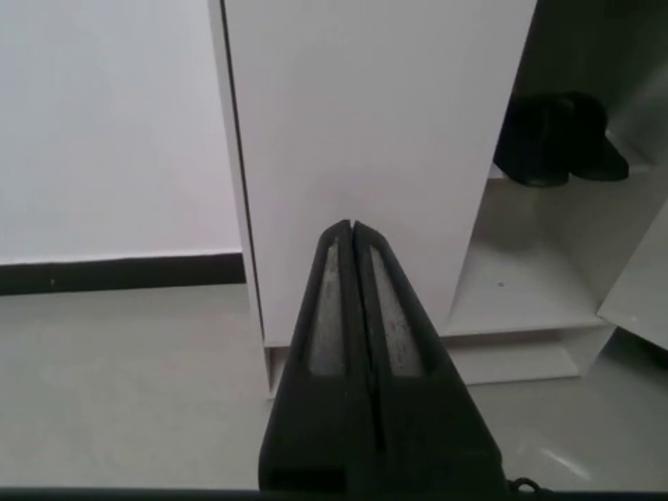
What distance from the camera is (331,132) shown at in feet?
1.32

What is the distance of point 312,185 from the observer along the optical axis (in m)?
0.43

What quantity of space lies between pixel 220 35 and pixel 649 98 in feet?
1.68

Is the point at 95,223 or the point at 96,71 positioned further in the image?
the point at 95,223

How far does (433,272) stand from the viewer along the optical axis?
53.8 centimetres

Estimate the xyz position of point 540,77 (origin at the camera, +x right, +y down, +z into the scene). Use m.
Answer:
(0.301, -0.253, 0.681)

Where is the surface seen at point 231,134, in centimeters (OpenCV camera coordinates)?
(-8.6, -9.8, 38.3)

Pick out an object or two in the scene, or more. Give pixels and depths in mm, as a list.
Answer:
- black slippers (560, 139): 576 mm

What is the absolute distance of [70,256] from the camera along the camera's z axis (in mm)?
780

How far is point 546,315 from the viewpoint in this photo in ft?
2.16

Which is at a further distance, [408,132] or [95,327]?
[95,327]

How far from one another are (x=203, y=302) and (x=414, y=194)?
0.50 metres

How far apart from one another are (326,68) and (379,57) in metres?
0.04

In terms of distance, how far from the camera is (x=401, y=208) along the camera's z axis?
18.46 inches

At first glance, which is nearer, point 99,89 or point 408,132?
point 408,132

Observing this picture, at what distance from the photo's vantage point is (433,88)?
1.280 ft

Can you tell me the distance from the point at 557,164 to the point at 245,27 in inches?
15.17

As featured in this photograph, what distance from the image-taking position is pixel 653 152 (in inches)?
21.93
